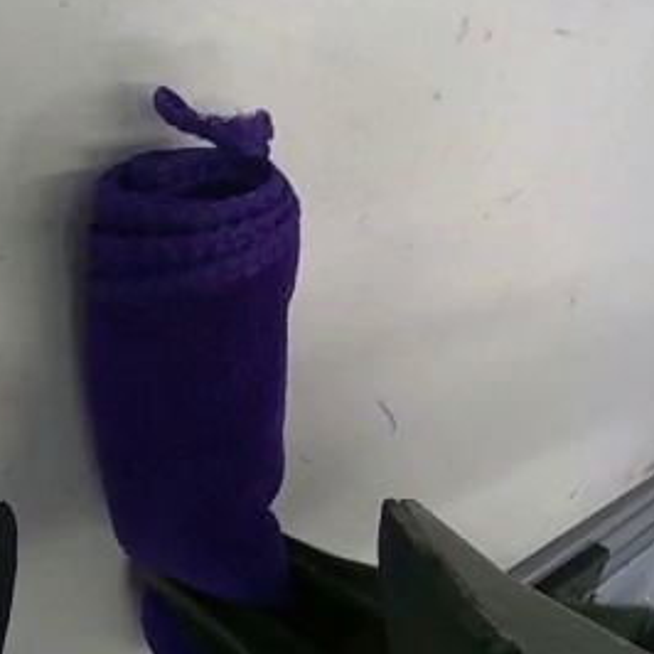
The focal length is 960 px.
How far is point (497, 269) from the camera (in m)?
0.361
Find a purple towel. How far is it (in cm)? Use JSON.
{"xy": [195, 237], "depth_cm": 19.0}
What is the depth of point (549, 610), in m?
0.098
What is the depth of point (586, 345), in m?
0.467
